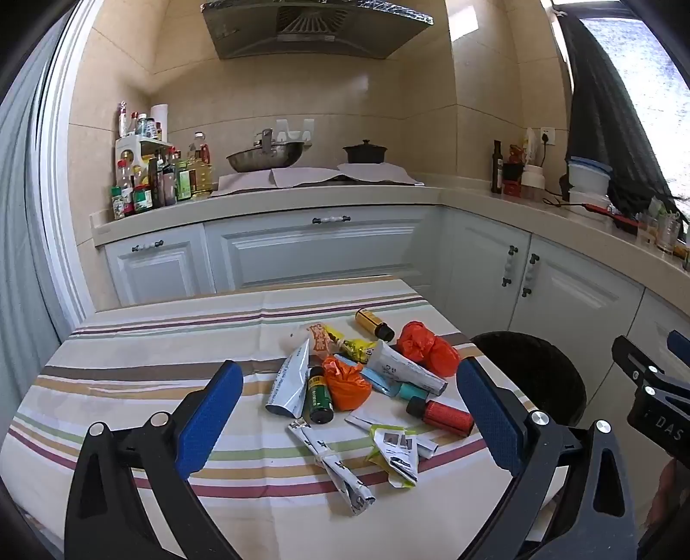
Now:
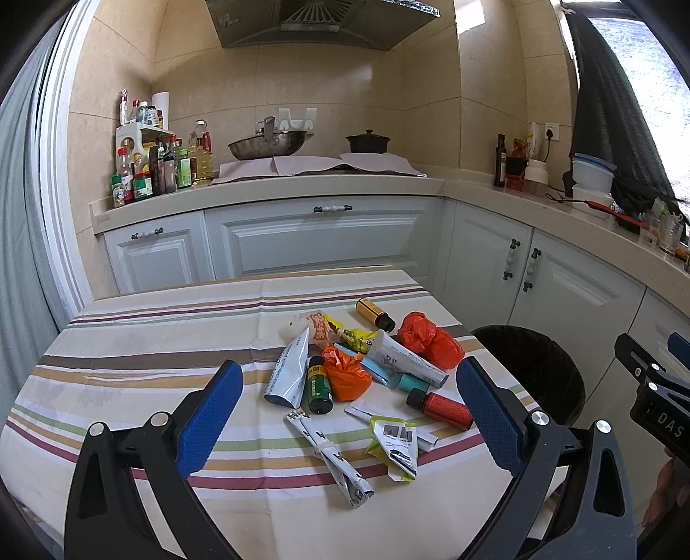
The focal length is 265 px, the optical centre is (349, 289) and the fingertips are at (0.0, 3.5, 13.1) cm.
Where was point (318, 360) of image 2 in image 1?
[318, 370]
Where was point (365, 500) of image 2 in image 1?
[366, 507]
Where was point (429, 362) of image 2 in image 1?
[428, 370]
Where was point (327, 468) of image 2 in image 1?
[328, 476]
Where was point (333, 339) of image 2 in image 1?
[333, 350]
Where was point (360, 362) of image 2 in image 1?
[360, 371]
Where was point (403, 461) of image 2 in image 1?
[403, 468]
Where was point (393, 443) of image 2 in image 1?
[394, 450]
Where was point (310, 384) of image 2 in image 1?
[311, 394]
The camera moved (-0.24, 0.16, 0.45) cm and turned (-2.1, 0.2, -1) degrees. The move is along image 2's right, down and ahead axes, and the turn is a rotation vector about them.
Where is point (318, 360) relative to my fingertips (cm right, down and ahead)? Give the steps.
Same point in image 1: (318, 370)
Lens distortion: small
With the camera's turn undone = (318, 370) rotated by (2.1, -0.2, 1) degrees = (316, 359)
Disparity in x = 316 - 318 = -2 px, too small to triangulate
Depth by eye ~ 28.6 cm
Right of the camera ~ -3.5 cm
Down from the camera ~ 7.9 cm
From the fingertips = (right, down, depth) - fingertips = (-3.5, 7.9, 28.6) - (0.0, 3.5, 13.1) = (-3.5, 4.4, 15.5) cm
Between the fingers? no
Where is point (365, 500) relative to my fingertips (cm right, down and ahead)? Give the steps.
Same point in image 1: (366, 507)
Lens distortion: too large to triangulate
Depth by eye ~ 14.7 cm
Right of the camera ~ 1.2 cm
Down from the camera ~ 15.5 cm
From the fingertips = (right, down, depth) - fingertips = (1.2, 15.5, 14.7) - (0.0, 3.5, 13.1) = (1.2, 12.0, 1.6) cm
Between the fingers? no
